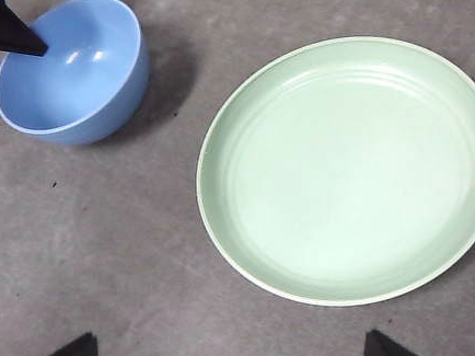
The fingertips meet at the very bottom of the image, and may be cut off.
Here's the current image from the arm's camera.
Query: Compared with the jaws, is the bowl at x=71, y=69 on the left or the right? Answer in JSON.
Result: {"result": "left"}
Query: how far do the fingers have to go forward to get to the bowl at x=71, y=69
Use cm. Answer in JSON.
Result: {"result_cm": 37.6}
